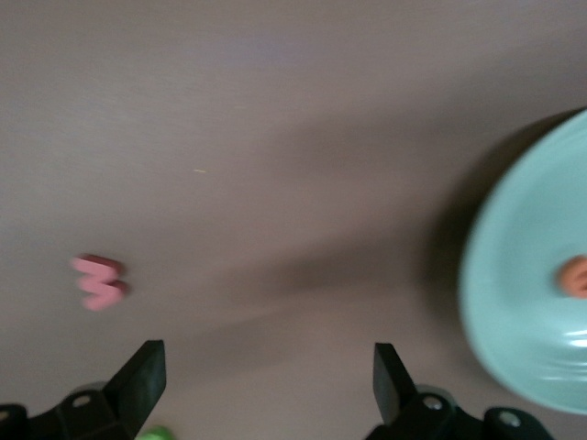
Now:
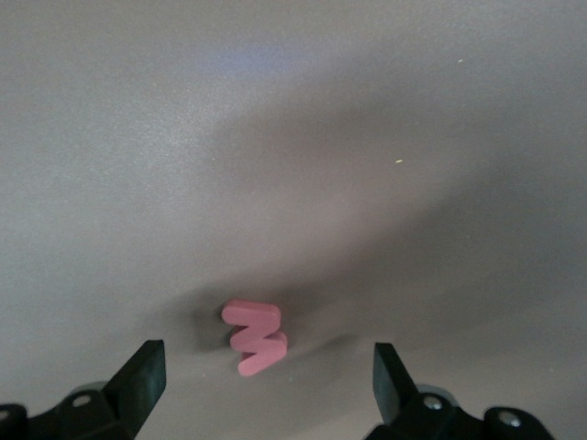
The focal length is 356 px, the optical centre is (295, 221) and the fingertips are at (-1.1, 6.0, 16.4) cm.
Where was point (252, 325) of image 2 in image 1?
[94, 273]
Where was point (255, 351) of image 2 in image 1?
[97, 292]
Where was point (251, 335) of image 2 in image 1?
[93, 280]
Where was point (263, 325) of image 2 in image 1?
[102, 274]
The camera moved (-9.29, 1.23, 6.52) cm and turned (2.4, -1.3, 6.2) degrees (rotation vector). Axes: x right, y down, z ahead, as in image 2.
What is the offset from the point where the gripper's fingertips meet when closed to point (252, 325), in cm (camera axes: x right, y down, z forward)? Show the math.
Same point in image 1: (94, 273)
Lens distortion: small
Corrected for the turn = (94, 273) rotated by (-2.4, 1.3, -6.2) degrees = (110, 309)
Shift in x = 110 - 252 = -142 px
Pixels from centre = 110 - 295 = -185 px
Depth = (focal length · move right - pixels from centre · move ahead) / shift = (356 · (-9.29) - (-185) · 6.52) / (-142) = (-3307.24 - (-1206.2)) / (-142) = -2101.04 / (-142) = 14.8 cm
Right of the camera = (x - centre x) · depth / focal length = (252 - 295) · 14.8 / 356 = -1.8 cm
Down from the camera = (y - centre y) · depth / focal length = (325 - 221) · 14.8 / 356 = 4.3 cm
From the fingertips = (right, down, depth) - fingertips = (-1.8, 4.3, 14.8) - (-1.1, 6.0, 16.4) = (-0.7, -1.7, -1.6) cm
Would closing now pinch that exact spot? maybe
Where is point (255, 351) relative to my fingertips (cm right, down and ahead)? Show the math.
Same point in image 1: (97, 292)
Lens distortion: small
Corrected for the turn = (97, 292) rotated by (-2.4, 1.3, -6.2) degrees = (115, 327)
Shift in x = 115 - 255 = -140 px
Pixels from centre = 115 - 295 = -180 px
Depth = (focal length · move right - pixels from centre · move ahead) / shift = (356 · (-9.29) - (-180) · 6.52) / (-140) = (-3307.24 - (-1173.6)) / (-140) = -2133.64 / (-140) = 15.2 cm
Right of the camera = (x - centre x) · depth / focal length = (255 - 295) · 15.2 / 356 = -1.7 cm
Down from the camera = (y - centre y) · depth / focal length = (351 - 221) · 15.2 / 356 = 5.6 cm
From the fingertips = (right, down, depth) - fingertips = (-1.7, 5.6, 15.2) - (-1.1, 6.0, 16.4) = (-0.6, -0.4, -1.2) cm
Would closing now pinch that exact spot? yes
